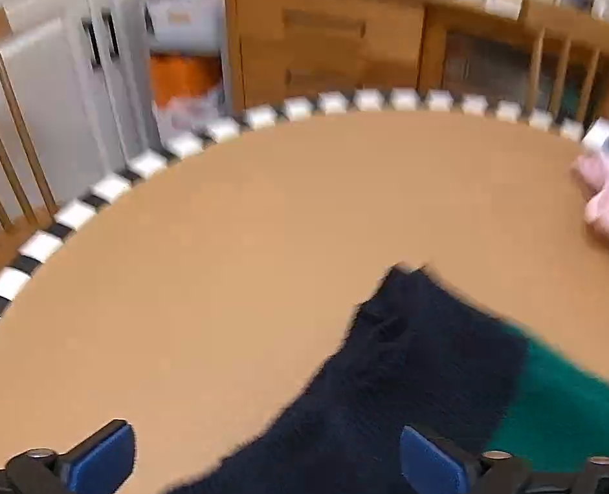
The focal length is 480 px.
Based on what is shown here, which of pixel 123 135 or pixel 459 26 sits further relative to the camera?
pixel 123 135

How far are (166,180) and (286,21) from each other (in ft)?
2.141

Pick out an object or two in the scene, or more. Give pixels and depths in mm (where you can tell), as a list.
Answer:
- table [198, 264]: 359 mm
- sweater [367, 419]

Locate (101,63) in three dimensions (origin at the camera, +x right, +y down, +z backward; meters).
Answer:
(-0.490, -0.475, -1.078)

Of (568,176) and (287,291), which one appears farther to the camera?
(568,176)

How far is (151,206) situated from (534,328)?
327 mm

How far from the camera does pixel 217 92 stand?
1.165m

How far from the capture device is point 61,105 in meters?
1.006

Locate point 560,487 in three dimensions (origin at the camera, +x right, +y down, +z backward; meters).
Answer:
(0.052, 0.045, -0.078)

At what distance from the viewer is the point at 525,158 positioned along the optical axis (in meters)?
0.487

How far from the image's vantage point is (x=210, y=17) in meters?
1.045

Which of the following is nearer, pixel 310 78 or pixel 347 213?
pixel 347 213

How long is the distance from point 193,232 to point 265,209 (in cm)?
6.3

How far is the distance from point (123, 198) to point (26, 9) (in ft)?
2.478

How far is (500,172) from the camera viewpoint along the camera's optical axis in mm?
464

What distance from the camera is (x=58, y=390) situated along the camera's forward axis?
27.6 cm

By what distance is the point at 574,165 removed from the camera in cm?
48.4

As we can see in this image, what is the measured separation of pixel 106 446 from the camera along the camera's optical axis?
102 mm
